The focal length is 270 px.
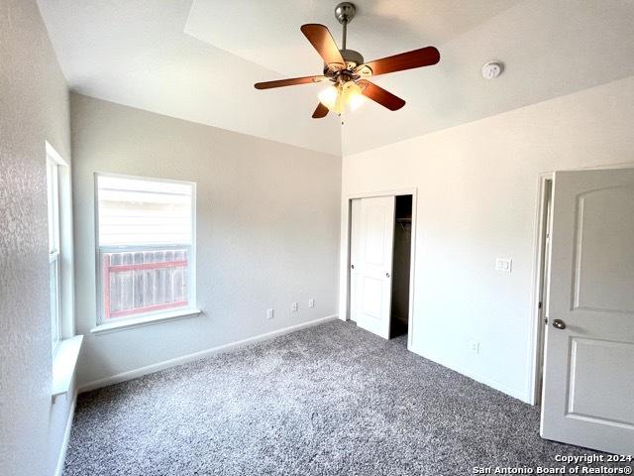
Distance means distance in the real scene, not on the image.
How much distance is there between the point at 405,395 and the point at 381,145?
2.86 meters

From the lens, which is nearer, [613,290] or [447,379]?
[613,290]

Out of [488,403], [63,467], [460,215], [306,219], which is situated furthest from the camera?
[306,219]

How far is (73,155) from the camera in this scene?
7.37 feet

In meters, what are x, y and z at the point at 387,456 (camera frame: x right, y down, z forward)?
(0.47, 1.45, 1.78)

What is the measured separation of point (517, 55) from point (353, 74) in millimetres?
1378

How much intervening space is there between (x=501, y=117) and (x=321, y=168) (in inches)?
86.1

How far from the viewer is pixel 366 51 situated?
217 cm

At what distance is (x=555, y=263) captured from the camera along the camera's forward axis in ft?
6.25

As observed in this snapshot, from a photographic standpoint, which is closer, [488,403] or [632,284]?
[632,284]

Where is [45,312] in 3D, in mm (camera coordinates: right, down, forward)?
(-1420, 391, 1398)

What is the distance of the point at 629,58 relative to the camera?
1.77 metres

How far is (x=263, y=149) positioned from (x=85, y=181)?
1.78 m

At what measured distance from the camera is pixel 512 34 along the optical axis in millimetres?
1853

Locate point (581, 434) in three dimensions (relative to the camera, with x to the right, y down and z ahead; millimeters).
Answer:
(1834, 1366, 1860)

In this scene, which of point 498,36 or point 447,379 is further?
point 447,379

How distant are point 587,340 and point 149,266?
3.67 m

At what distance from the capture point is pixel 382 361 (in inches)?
119

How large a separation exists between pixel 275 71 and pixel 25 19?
68.3 inches

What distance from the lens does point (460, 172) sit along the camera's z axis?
2.77 m

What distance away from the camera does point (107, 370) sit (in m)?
2.47

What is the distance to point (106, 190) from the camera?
2.46m

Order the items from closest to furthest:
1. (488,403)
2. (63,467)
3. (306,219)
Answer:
(63,467) → (488,403) → (306,219)
